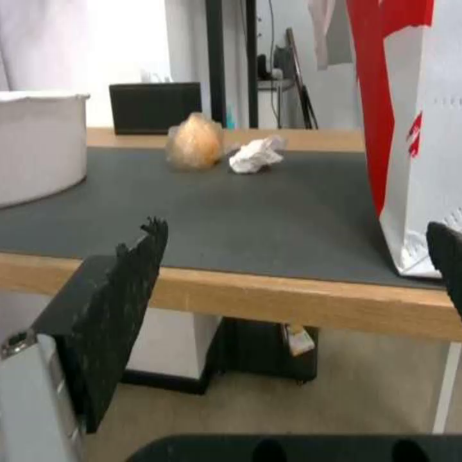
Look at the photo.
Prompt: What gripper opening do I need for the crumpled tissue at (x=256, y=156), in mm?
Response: Just about 43 mm.

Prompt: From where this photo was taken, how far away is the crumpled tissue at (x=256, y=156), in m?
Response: The camera is 0.465 m from the crumpled tissue at (x=256, y=156).

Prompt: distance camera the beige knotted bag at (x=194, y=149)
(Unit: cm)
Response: Depth: 48.6 cm.

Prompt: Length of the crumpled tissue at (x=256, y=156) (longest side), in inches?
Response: Probably 3.9 in.

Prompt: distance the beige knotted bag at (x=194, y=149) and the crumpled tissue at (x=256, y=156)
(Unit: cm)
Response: Just about 10.1 cm.

